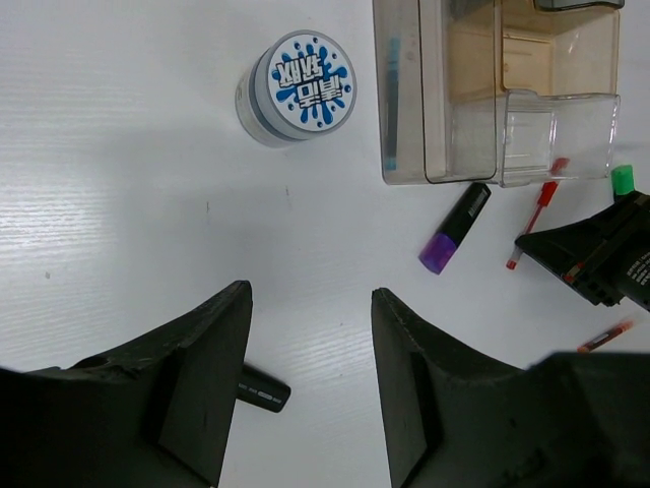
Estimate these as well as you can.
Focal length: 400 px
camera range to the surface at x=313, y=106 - 25.1 cm
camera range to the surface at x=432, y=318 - 40.5 cm
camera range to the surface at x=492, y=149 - 33.9 cm
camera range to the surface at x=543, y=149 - 45.0 cm
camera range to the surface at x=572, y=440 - 3.3 cm
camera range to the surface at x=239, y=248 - 31.1 cm
